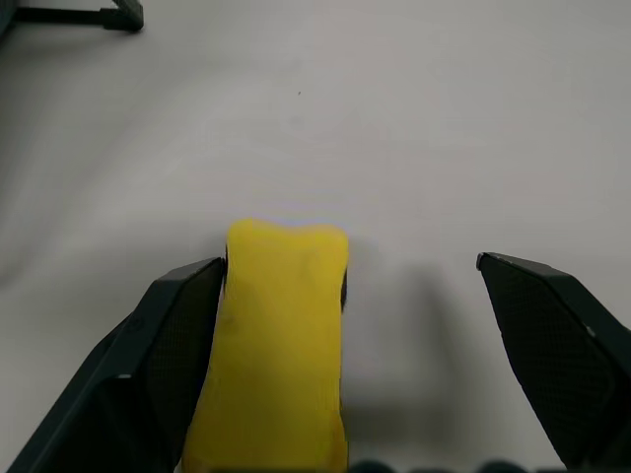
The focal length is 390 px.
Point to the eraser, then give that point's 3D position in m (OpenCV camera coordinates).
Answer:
(281, 344), at (-0.007, 0.025, 0.091)

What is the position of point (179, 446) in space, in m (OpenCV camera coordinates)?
(-0.024, 0.039, 0.071)

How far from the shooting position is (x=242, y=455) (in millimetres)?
79

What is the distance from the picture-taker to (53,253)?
117 mm

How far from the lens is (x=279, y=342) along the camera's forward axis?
0.091m

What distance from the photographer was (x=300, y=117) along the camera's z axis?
15.4 centimetres

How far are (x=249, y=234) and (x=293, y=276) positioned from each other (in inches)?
0.67

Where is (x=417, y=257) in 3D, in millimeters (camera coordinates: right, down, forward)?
(34, 7, 123)

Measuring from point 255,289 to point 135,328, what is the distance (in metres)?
0.036

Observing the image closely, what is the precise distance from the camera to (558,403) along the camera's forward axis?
70mm

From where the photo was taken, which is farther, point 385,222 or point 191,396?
point 385,222

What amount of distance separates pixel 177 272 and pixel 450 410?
0.076 meters

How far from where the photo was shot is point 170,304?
0.228ft

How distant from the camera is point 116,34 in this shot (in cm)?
17.3

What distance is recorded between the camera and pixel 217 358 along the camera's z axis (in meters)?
0.085

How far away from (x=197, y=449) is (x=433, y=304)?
74 millimetres

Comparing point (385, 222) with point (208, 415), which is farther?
point (385, 222)

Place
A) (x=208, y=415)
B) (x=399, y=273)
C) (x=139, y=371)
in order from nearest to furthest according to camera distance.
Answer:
(x=139, y=371)
(x=208, y=415)
(x=399, y=273)
